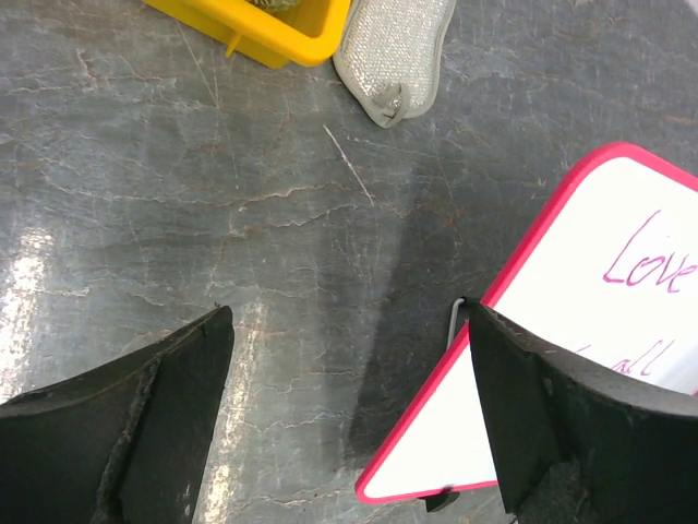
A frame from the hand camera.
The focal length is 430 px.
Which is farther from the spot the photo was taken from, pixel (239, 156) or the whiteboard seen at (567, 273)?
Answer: For pixel (239, 156) versus the whiteboard seen at (567, 273), the deeper object is pixel (239, 156).
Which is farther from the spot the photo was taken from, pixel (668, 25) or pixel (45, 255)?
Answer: For pixel (668, 25) versus pixel (45, 255), the deeper object is pixel (668, 25).
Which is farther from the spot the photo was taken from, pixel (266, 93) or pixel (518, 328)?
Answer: For pixel (266, 93) versus pixel (518, 328), the deeper object is pixel (266, 93).
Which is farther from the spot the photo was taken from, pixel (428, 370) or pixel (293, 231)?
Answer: For pixel (428, 370) versus pixel (293, 231), the deeper object is pixel (428, 370).
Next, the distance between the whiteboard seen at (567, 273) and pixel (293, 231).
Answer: The whiteboard seen at (567, 273) and pixel (293, 231) are 17.2 cm apart.
